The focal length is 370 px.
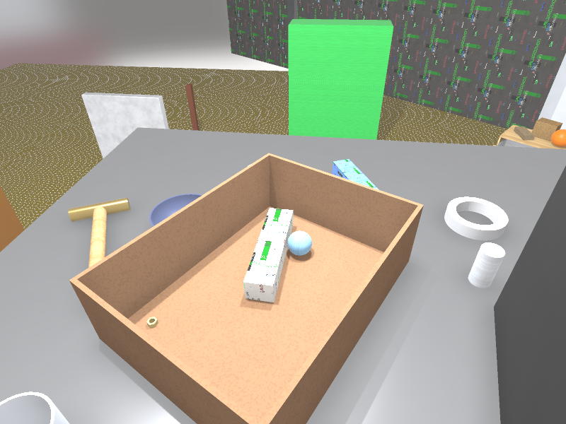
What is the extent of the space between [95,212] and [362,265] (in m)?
0.518

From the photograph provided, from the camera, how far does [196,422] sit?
0.430 metres

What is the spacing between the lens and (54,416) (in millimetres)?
353

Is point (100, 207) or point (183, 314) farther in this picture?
point (100, 207)

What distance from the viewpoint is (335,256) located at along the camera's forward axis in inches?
25.43

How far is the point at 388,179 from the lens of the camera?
0.852m

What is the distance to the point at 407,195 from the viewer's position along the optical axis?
0.800 meters

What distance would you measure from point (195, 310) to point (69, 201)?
0.441m

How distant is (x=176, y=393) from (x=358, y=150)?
2.420 ft

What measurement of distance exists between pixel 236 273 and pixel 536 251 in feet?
1.384

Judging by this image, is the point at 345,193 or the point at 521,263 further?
the point at 345,193

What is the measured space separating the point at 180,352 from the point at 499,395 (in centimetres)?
40.8

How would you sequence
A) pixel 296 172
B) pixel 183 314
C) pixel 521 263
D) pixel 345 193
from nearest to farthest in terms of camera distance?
1. pixel 521 263
2. pixel 183 314
3. pixel 345 193
4. pixel 296 172

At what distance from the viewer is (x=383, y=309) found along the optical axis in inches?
21.94

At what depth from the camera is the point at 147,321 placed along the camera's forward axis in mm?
533

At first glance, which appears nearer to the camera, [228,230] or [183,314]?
[183,314]

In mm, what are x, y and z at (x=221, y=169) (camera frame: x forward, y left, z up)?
(900, 149, 104)

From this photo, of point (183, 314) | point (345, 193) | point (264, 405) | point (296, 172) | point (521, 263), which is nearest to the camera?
point (264, 405)

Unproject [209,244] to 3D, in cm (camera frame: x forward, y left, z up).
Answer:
(64.7, 12.8, -5.8)

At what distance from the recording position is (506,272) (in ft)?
2.019

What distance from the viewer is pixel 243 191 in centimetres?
67.5

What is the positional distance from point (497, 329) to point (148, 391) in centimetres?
47.5

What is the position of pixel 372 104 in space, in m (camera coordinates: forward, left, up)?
(2.669, -0.646, 0.774)
